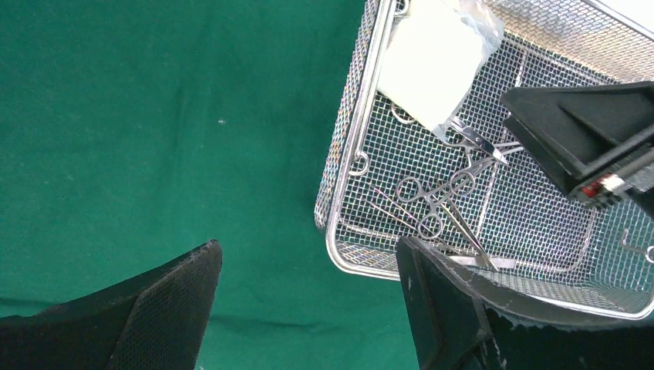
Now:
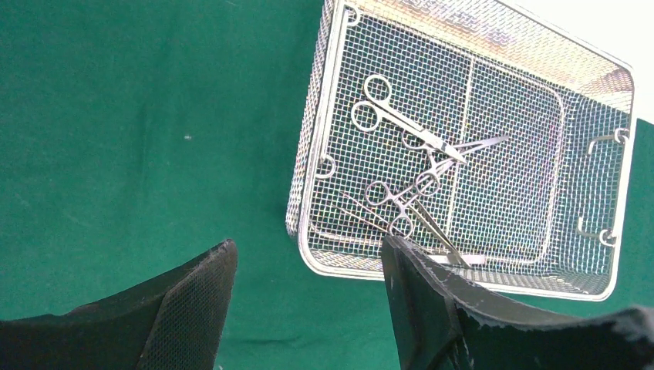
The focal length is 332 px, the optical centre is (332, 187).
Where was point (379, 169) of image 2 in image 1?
[413, 164]
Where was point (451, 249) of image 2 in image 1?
[480, 251]
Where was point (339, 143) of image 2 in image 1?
[374, 136]
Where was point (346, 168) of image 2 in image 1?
[379, 162]
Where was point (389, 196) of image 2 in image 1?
[420, 194]
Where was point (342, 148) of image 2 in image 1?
[376, 141]
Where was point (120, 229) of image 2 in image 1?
[154, 208]
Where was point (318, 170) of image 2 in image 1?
[350, 168]
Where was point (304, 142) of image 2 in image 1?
[339, 135]
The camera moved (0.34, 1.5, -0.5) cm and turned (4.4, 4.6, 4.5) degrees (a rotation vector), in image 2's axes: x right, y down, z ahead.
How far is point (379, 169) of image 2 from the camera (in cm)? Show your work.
Same point in image 1: (413, 164)
Lens distortion: small
Without the rotation = (413, 164) rotated by (-4.4, -4.6, -4.5) degrees = (384, 185)
Parallax in y = 185 − 169 = 16 px
Pixels from centre = 185 − 187 = -2 px
Depth = (focal length × move down − pixels from centre × move ahead) ÷ parallax = (332 × 1.5 − (-2) × (-0.5)) ÷ 16 = (498 − 1) ÷ 16 = 497 ÷ 16 = 31.1 cm
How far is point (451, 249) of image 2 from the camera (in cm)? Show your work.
Same point in image 1: (480, 251)
Lens distortion: small
Without the rotation = (480, 251) rotated by (-4.4, -4.6, -4.5) degrees = (457, 265)
Parallax in y = 265 − 249 = 16 px
Pixels from centre = 265 − 187 = 78 px
Depth = (focal length × move down − pixels from centre × move ahead) ÷ parallax = (332 × 1.5 − 78 × (-0.5)) ÷ 16 = (498 − (-39)) ÷ 16 = 537 ÷ 16 = 33.6 cm
